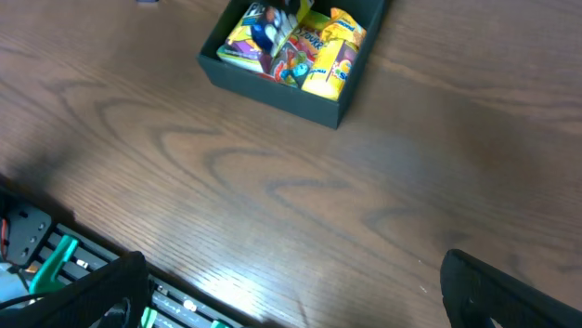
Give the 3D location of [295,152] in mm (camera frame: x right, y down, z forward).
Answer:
(6, -16, 421)

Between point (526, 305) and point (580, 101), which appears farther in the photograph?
point (580, 101)

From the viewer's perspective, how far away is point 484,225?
0.372m

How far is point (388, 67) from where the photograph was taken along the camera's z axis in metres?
0.446

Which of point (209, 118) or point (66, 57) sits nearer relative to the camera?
point (209, 118)

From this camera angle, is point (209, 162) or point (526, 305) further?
point (209, 162)

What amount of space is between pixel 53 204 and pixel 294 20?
0.439 metres

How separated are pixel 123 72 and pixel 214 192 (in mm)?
263

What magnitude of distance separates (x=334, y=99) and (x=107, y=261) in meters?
0.360

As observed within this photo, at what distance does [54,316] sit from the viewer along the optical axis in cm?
6.1

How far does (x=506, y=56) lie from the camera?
1.421ft

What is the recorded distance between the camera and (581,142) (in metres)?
0.389

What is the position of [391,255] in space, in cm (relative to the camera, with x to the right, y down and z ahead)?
(12.4, 11.4, 37.3)

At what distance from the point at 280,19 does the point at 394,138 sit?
22.6 centimetres

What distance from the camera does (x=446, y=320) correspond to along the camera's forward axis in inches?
13.68

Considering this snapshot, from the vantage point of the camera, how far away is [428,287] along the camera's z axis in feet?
1.177

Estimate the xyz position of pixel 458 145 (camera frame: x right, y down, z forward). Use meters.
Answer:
(0.224, -0.025, 0.403)

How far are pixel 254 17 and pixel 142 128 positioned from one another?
0.768 feet

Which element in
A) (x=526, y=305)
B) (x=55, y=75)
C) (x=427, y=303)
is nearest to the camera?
(x=526, y=305)

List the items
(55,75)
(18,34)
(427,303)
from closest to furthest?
(427,303) < (55,75) < (18,34)

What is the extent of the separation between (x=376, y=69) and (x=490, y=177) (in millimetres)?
214

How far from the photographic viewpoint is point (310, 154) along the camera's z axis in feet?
1.373

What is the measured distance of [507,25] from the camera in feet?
1.468
